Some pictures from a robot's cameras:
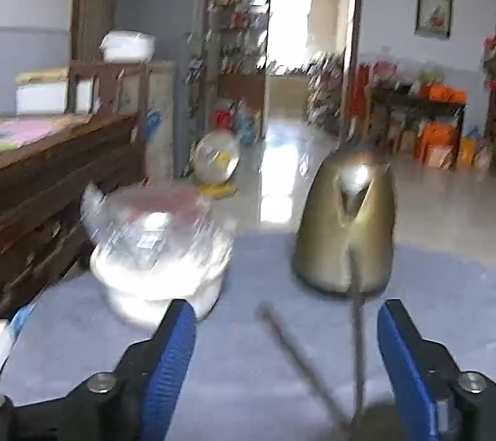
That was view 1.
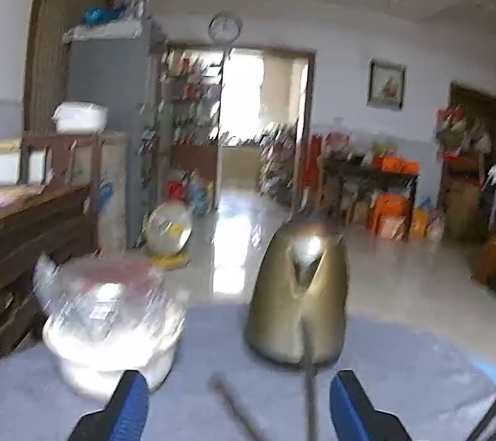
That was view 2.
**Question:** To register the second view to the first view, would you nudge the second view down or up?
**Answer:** up

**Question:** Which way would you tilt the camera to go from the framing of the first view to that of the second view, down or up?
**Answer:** up

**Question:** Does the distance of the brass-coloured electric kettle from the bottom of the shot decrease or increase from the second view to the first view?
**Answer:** increase

